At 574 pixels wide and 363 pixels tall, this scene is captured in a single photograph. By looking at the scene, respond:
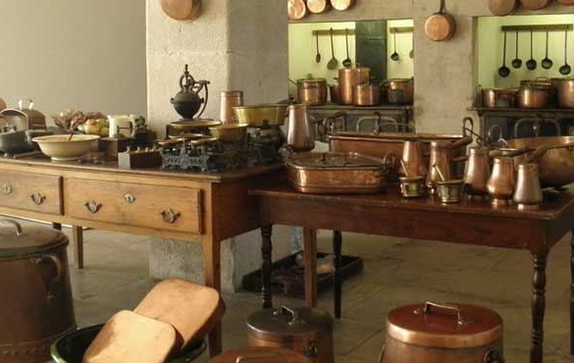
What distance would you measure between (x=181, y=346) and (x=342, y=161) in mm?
1060

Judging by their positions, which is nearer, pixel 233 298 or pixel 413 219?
pixel 413 219

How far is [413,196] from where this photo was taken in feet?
11.5

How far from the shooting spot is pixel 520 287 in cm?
513

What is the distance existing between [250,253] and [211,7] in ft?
5.02

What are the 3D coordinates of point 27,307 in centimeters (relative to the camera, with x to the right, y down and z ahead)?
(-117, 57, 375)

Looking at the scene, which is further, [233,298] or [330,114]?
[330,114]

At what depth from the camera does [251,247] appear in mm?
5213

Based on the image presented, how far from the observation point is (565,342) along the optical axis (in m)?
4.13

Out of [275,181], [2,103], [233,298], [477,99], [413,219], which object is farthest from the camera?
[477,99]

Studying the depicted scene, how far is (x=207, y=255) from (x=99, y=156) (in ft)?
3.24

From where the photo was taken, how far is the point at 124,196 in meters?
3.95

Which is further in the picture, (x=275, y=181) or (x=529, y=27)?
(x=529, y=27)

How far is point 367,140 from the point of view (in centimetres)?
396

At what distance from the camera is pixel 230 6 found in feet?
16.0

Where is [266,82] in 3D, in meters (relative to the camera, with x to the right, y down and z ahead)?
(-0.13, -0.62, 5.24)

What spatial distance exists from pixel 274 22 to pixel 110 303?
203cm

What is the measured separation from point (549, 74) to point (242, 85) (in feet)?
19.9

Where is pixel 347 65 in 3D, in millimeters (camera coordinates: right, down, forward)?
(794, -1519, 10857)

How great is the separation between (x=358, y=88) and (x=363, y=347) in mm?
6141

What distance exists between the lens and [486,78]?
1000 centimetres

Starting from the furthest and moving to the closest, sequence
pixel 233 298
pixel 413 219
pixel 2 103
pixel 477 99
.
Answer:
pixel 477 99
pixel 2 103
pixel 233 298
pixel 413 219

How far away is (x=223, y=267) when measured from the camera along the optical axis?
16.8 feet
